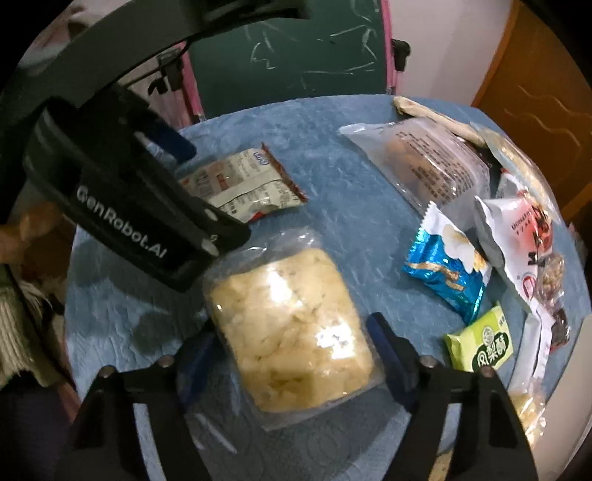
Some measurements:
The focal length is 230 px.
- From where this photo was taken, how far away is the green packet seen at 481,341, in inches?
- 4.0 inches
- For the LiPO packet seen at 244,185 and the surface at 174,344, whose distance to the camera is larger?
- the LiPO packet seen at 244,185
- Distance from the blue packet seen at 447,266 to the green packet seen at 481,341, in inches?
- 2.3 inches
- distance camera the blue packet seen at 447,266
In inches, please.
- 4.6 inches
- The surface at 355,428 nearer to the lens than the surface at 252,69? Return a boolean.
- true
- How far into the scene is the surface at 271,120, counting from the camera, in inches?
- 7.7 inches
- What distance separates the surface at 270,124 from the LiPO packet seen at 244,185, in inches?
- 3.7 inches
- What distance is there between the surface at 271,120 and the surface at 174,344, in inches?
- 8.3 inches
